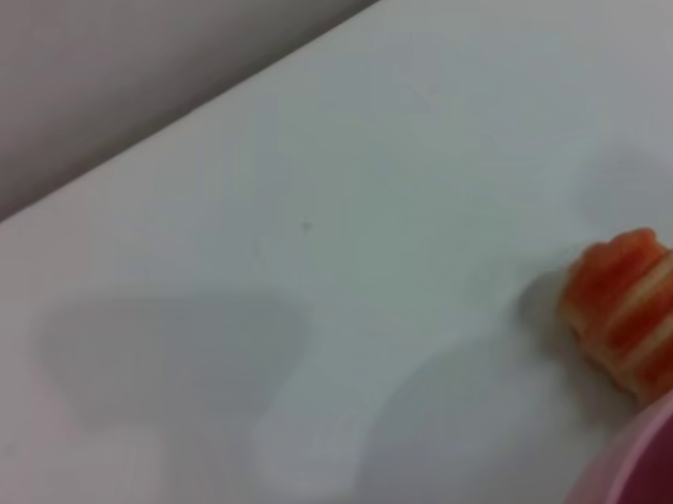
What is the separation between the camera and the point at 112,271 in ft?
1.08

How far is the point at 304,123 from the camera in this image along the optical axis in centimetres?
37.1

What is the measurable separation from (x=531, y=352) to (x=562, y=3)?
204mm

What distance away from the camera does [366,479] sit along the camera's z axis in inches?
11.44

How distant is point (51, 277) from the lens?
0.33 m

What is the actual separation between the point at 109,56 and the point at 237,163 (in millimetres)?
72

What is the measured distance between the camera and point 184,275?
329mm

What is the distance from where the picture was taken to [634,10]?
1.365 ft

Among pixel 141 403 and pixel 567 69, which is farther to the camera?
pixel 567 69

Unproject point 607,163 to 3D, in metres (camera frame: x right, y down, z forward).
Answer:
(0.129, -0.042, 0.367)

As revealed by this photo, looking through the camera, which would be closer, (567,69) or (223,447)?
(223,447)

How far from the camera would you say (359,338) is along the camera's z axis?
1.043 ft

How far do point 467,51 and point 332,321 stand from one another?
0.548ft

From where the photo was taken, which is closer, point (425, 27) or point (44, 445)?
point (44, 445)

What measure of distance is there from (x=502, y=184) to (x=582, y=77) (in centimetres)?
8.1

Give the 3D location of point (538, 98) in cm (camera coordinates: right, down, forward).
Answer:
(10.0, -7.7, 38.4)

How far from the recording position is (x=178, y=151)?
0.36 metres
